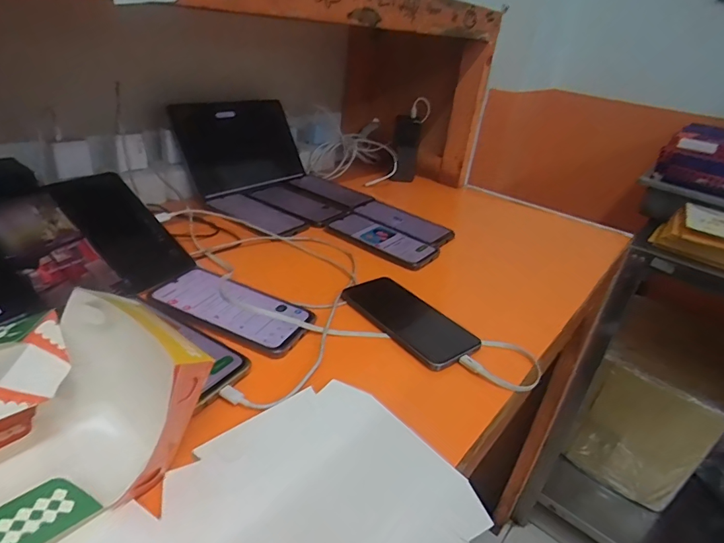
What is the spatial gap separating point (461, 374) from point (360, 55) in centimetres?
79.0

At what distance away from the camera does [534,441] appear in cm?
109.3

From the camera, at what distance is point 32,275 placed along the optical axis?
17.13 inches

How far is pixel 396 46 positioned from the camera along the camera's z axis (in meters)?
0.920

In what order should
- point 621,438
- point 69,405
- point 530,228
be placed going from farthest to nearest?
1. point 621,438
2. point 530,228
3. point 69,405

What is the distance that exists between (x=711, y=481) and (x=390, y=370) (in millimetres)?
1090

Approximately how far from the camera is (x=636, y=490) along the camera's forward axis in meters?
1.079

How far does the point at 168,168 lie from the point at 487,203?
62.5 centimetres

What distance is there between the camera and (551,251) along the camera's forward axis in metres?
0.954

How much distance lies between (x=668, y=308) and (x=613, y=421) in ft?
1.110

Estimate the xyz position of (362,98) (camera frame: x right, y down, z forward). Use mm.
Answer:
(2, -407, 1054)

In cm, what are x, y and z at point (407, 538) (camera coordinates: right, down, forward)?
(2.9, 17.3, 28.9)

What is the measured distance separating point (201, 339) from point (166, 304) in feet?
0.223

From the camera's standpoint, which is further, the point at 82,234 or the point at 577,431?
the point at 577,431

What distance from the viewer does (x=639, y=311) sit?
48.32 inches

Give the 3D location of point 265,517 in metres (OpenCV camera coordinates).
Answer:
(-0.063, 0.159, 0.289)

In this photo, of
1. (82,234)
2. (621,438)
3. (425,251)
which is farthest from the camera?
(621,438)

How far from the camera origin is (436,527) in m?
0.299

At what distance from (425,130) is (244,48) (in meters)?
0.402

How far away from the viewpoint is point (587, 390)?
3.526 feet

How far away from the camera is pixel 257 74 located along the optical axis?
84.6cm

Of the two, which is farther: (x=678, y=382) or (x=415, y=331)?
(x=678, y=382)

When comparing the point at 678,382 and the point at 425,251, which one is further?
the point at 678,382
